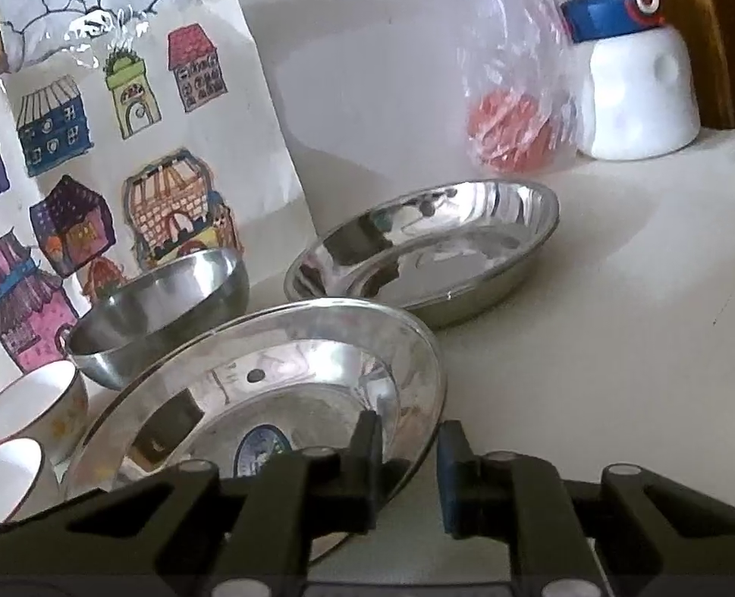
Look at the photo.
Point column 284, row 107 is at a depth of 422 millimeters.
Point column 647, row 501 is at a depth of 74 millimeters.
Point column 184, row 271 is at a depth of 369 millimeters.
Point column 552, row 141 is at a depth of 410 millimeters.
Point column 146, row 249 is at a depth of 412 millimeters.
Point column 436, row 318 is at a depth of 279 millimeters.
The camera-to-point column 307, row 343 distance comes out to 223 millimeters.
